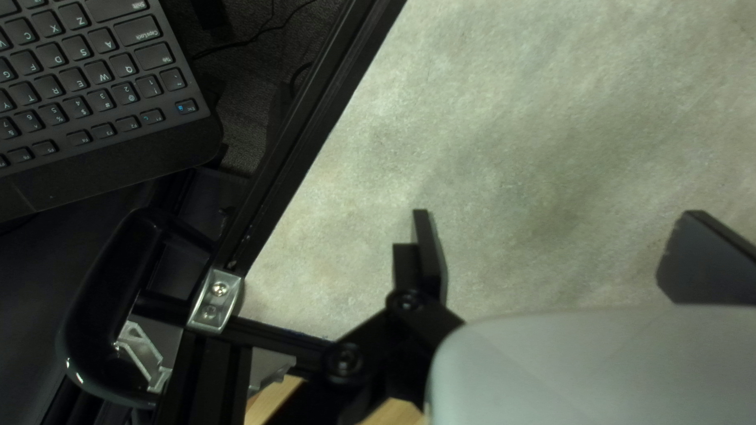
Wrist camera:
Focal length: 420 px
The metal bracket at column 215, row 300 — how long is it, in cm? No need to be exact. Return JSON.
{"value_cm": 3}

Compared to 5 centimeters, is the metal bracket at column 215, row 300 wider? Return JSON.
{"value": false}

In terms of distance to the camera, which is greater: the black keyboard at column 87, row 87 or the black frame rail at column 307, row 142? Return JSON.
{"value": "black keyboard"}

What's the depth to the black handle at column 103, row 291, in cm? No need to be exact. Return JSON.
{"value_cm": 27}

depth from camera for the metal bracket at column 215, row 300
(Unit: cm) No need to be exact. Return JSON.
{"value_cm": 24}

